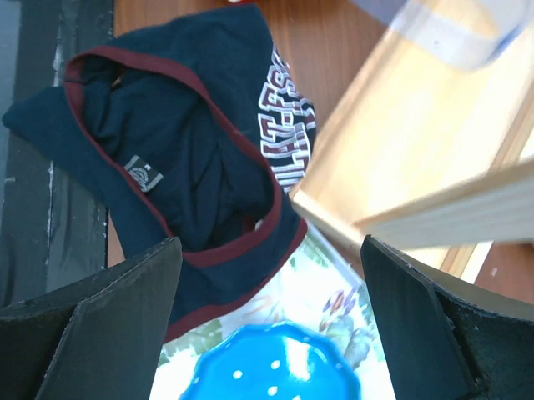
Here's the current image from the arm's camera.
<question>Imagine someone sliding the cloth at [180, 121] over to the blue plate at [277, 362]. Right or left, in the image?</question>
<answer>right</answer>
<question>In image coordinates, must the blue plate at [277, 362] move up or down to reach the cloth at [180, 121]?</question>
<answer>up</answer>
